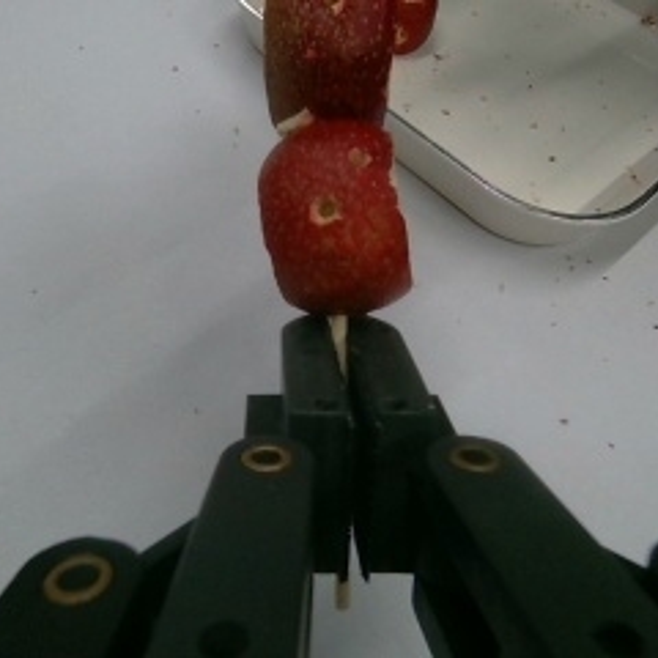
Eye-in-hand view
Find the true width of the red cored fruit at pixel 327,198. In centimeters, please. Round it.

Approx. 2 centimeters.

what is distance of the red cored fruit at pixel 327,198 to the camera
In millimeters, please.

Approx. 85 millimeters.

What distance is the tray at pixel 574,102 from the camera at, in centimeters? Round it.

Approx. 20 centimeters.

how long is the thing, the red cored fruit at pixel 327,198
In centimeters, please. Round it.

Approx. 3 centimeters.

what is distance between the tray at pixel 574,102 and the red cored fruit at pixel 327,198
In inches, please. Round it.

Approx. 6 inches.

